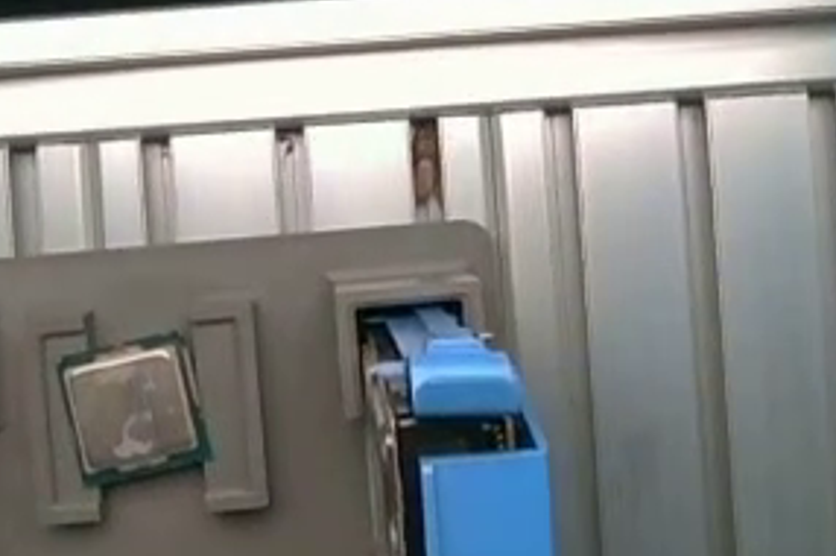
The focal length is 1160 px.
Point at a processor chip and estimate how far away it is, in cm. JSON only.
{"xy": [133, 399], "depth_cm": 32.1}
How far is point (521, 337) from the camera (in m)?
0.342
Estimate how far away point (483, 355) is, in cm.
18.7
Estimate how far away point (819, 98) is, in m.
0.345
